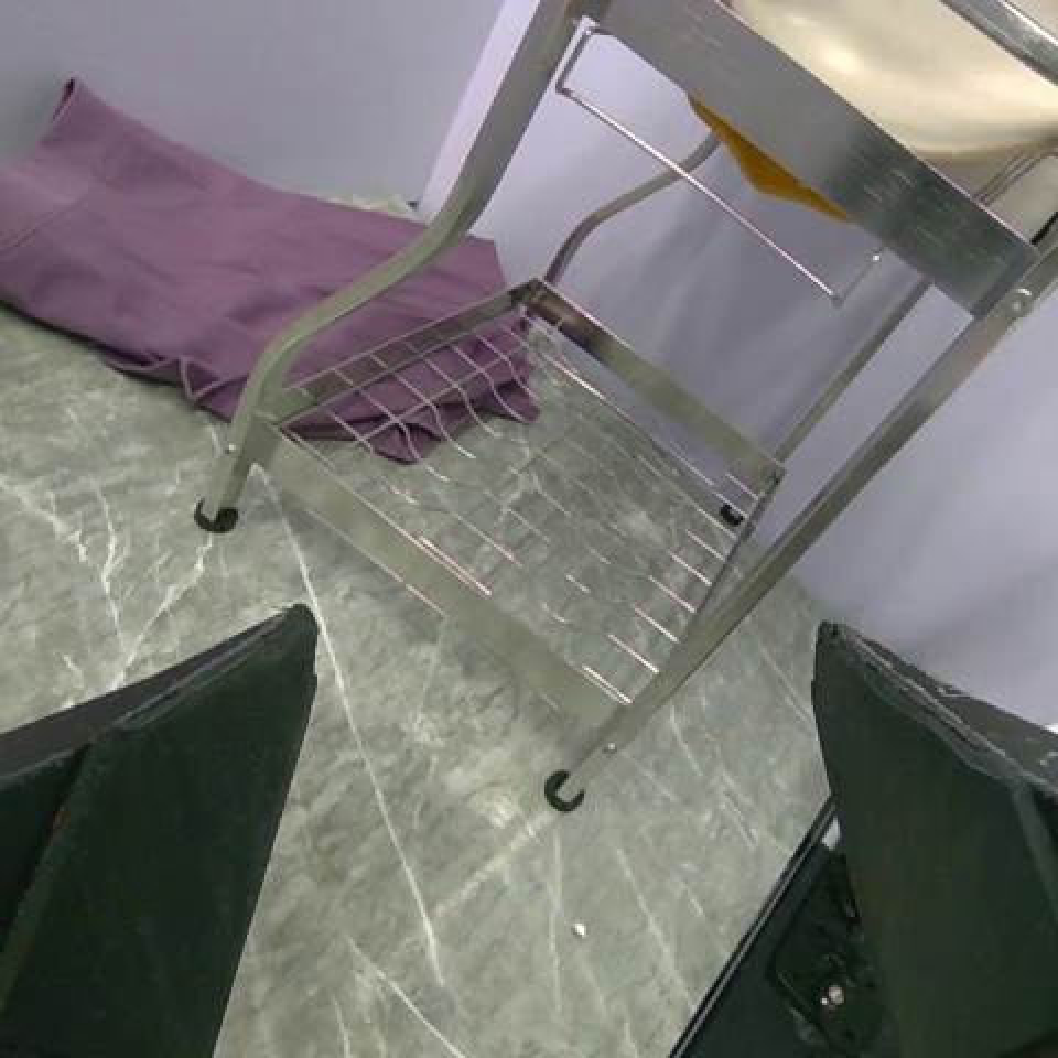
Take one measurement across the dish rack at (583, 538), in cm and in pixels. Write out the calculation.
Actual size ≈ 20.4 cm
Edge pixels: (469, 154), (874, 477)
Apparent size = √((874 - 469)² + (477 - 154)²) = 518 px
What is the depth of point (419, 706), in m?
0.490
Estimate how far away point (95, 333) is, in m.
0.527
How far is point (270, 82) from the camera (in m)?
0.699
